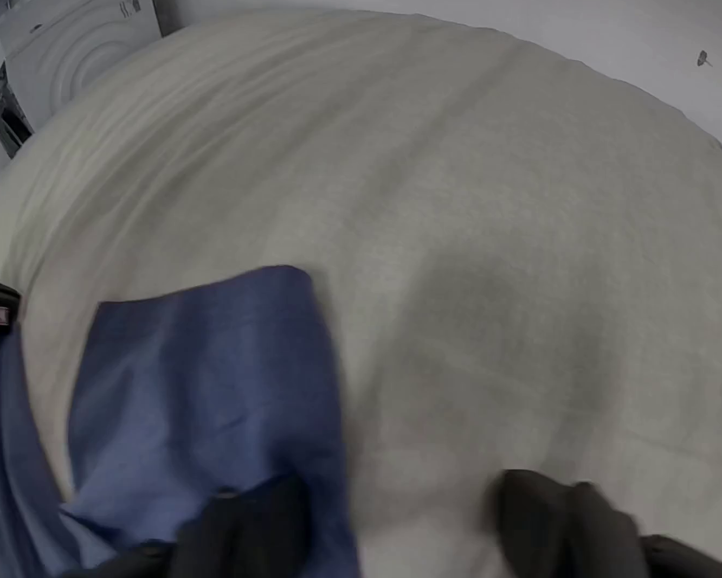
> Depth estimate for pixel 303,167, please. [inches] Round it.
7 inches.
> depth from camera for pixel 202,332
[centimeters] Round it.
11 centimeters.
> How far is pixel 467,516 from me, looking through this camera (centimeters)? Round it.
8 centimeters.
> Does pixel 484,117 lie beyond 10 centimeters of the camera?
Yes.
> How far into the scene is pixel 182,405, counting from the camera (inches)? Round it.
4 inches.
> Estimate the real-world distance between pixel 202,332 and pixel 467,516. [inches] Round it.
5 inches.
